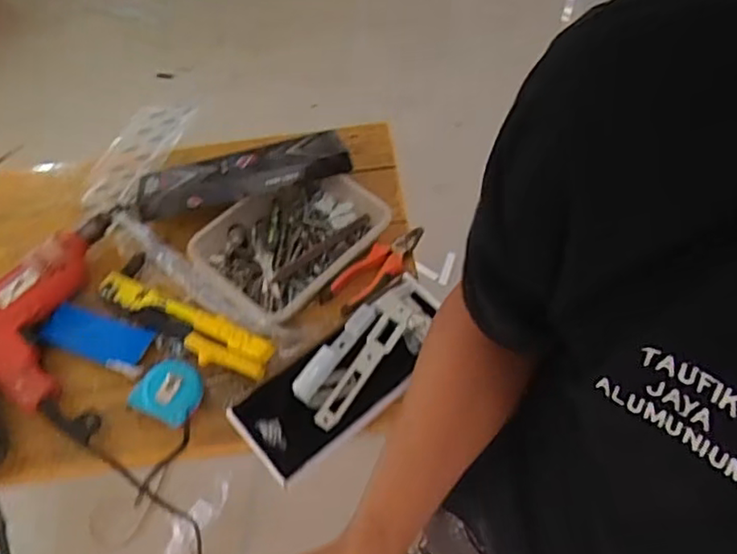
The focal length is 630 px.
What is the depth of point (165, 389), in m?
0.703
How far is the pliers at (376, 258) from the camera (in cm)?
82.0
